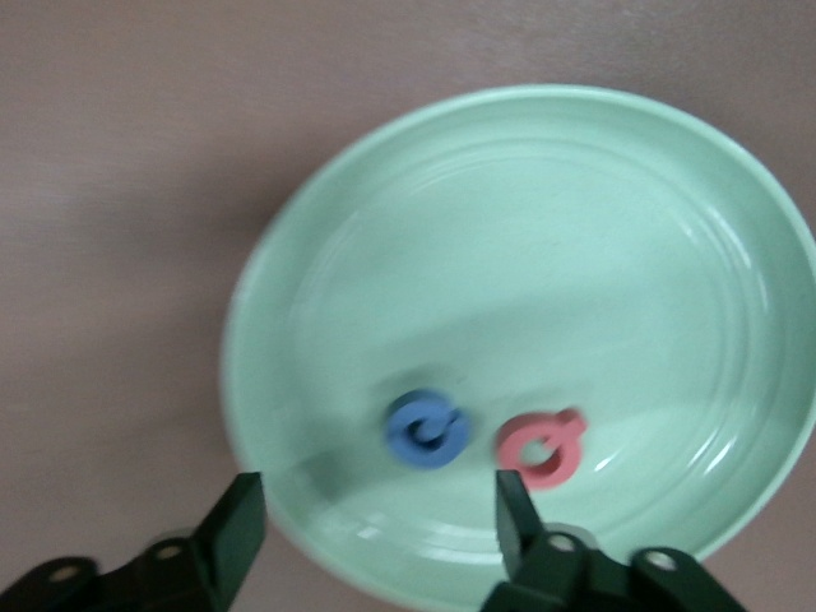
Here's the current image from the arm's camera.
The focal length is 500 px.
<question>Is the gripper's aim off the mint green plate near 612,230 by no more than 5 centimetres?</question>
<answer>no</answer>
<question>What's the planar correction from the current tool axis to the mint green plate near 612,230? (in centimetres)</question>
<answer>It's 7.9 centimetres to the right and 8.5 centimetres up.</answer>
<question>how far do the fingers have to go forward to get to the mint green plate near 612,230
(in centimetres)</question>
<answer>Something like 1.1 centimetres.</answer>
